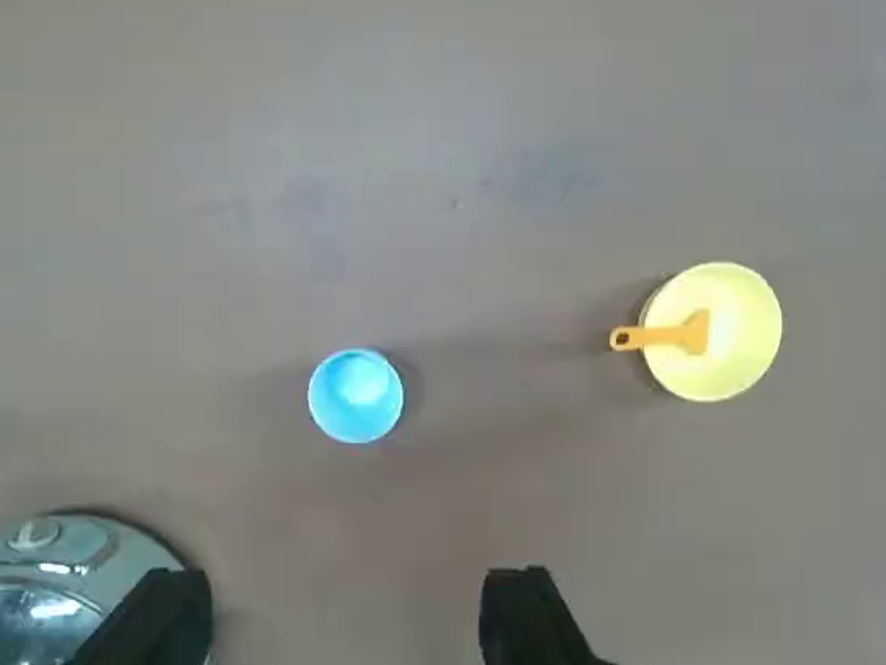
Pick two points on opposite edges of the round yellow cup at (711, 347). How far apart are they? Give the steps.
True span ≈ 11.8 cm
Edge pixels: (711, 263), (711, 401)
Apparent span = 401 - 263 = 138 px
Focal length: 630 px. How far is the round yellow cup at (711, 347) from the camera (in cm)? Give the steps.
Depth = focal length × true span / apparent span = 630 × 11.8 / 138 = 53.9 cm
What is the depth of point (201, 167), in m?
0.55
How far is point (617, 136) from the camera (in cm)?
54.4
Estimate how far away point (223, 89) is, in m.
0.54
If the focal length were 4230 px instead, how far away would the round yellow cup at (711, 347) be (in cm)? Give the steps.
Depth = focal length × true span / apparent span = 4230 × 11.8 / 138 = 361.7 cm
